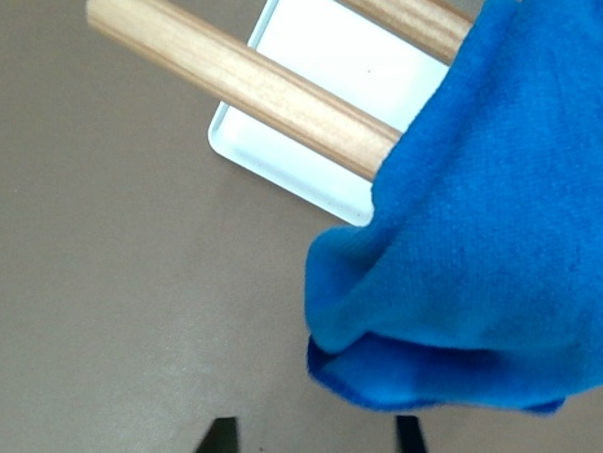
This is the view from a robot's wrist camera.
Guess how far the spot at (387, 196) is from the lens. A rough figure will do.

12 centimetres.

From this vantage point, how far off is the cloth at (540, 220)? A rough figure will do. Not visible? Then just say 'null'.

11 centimetres.

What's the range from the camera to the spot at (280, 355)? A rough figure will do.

28 centimetres.

